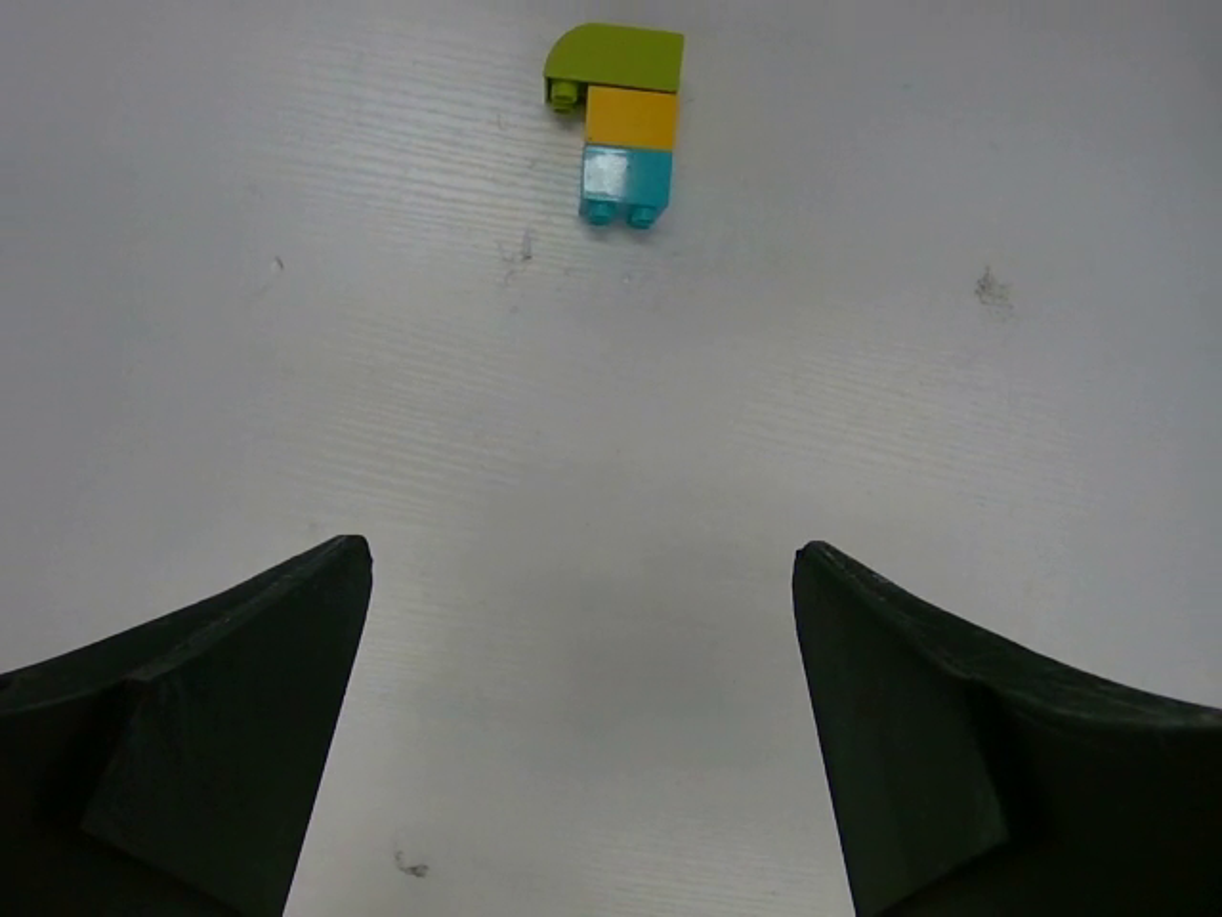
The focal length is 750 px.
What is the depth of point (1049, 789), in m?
0.064
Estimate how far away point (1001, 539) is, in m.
0.327
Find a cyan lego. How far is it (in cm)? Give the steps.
Pixel: (625, 180)
Edges: (582, 183), (670, 191)
Span in pixels = √((670 - 582)² + (191 - 183)²) = 88 px
Real span ≈ 3.1 cm
Distance from the camera = focal length × real span / span in pixels = 750 × 3.1 / 88 = 26.4 cm
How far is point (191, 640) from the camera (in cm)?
9.1
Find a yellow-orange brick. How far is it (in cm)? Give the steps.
Pixel: (638, 119)
Edges: (587, 114), (677, 122)
Span in pixels = √((677 - 587)² + (122 - 114)²) = 90 px
Real span ≈ 3.1 cm
Distance from the camera = focal length × real span / span in pixels = 750 × 3.1 / 90 = 25.8 cm
